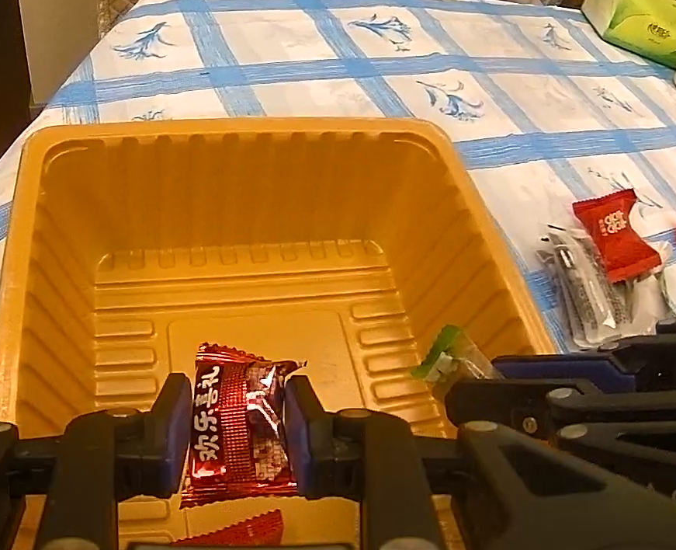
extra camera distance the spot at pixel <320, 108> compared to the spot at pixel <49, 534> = 35cm
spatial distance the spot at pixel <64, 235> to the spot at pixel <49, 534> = 21cm
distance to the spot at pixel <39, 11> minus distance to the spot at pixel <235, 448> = 99cm
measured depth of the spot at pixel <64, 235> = 24cm
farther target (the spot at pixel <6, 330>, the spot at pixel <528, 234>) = The spot at pixel <528, 234>
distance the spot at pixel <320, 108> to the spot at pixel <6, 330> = 29cm
